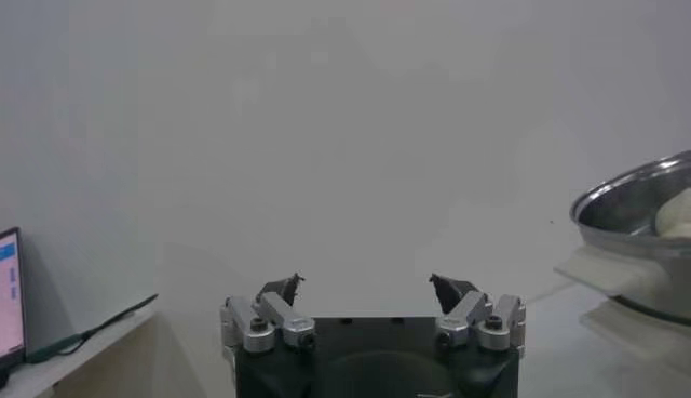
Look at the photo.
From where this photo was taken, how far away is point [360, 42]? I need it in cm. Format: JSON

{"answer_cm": 61.9}

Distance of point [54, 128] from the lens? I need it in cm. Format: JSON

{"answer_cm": 64.4}

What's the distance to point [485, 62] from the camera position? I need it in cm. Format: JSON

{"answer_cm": 62.2}

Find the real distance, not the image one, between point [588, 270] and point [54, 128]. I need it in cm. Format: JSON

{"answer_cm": 84.6}

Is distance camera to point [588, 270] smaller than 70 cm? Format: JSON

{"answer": true}

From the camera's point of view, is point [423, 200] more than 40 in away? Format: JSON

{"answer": false}

